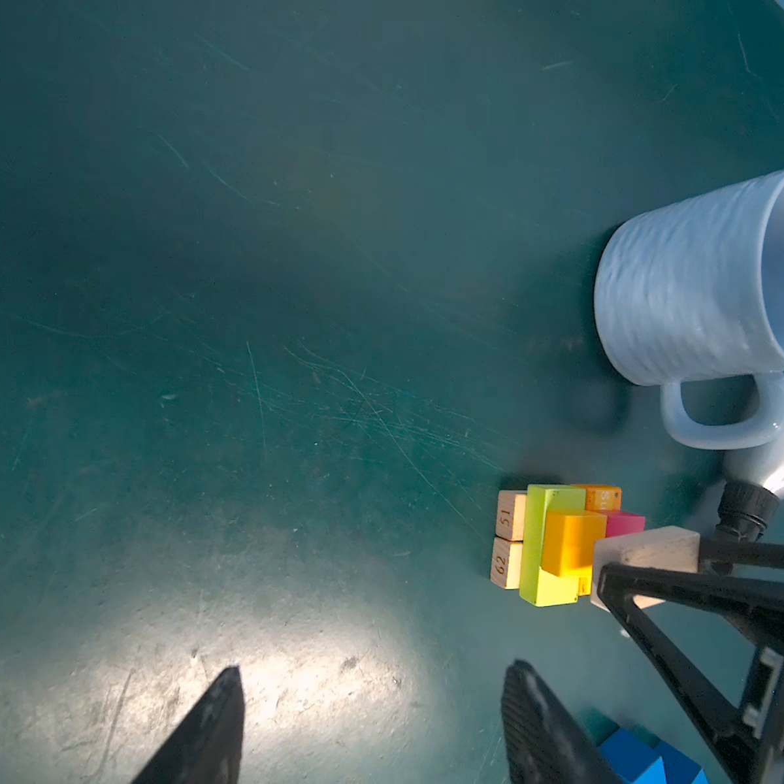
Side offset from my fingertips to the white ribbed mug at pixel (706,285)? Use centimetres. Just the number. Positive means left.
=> -16.6
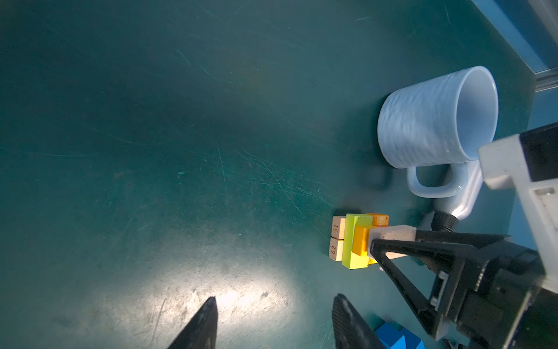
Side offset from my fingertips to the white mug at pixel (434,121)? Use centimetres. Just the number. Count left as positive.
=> -16.9
